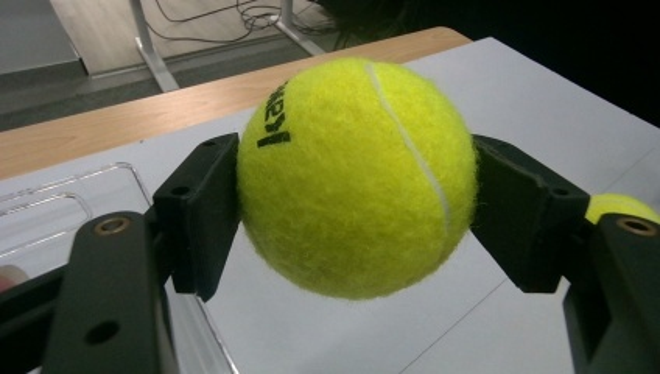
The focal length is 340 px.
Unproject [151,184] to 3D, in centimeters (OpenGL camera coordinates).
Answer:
(-15.9, 0.2, -29.9)

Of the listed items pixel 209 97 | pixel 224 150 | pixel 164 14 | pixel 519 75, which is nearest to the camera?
pixel 224 150

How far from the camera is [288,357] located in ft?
0.71

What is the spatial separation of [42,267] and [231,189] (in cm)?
22.5

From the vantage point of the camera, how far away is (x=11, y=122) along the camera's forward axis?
1.29 metres

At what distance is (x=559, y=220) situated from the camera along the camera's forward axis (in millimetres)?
77

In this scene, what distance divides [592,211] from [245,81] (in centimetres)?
41.7

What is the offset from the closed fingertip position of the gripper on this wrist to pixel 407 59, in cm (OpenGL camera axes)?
(12.3, 20.7, -45.3)

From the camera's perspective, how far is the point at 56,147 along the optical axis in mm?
347

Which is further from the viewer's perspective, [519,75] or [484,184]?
[519,75]

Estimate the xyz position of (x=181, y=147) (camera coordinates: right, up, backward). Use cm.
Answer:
(-14.8, 4.0, -33.5)

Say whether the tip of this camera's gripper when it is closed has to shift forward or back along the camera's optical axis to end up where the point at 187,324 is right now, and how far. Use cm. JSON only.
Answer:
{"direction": "forward", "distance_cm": 11.3}

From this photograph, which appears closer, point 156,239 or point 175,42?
point 156,239

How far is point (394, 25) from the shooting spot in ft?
5.37

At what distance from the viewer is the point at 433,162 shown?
7.9 centimetres

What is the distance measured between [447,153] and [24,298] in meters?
0.09

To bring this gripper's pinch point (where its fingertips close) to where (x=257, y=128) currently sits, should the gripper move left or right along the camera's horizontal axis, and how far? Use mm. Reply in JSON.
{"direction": "left", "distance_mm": 24}

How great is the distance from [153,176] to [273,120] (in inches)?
10.34

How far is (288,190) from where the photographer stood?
0.270 ft

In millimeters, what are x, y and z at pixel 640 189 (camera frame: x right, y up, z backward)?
(355, -2, -383)

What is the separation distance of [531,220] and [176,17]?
242.9 cm

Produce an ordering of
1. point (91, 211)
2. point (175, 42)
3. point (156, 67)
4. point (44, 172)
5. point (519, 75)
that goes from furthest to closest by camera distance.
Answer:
point (175, 42), point (156, 67), point (519, 75), point (44, 172), point (91, 211)

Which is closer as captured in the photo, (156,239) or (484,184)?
(156,239)

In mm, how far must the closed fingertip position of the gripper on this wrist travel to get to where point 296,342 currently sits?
160

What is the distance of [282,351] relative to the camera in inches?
8.60

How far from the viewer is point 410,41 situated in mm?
611

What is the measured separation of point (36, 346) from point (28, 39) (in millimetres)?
1873
